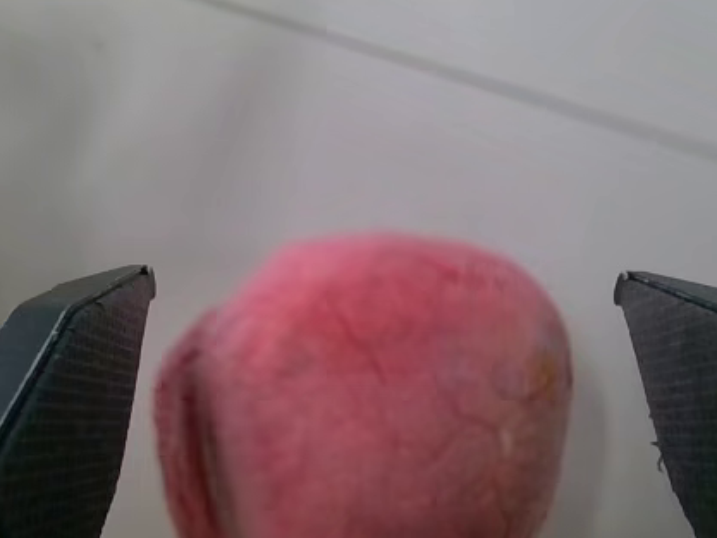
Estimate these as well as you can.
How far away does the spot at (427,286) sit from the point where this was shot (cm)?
9.4
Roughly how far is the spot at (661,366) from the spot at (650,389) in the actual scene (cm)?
0.4
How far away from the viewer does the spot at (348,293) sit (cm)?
9.1
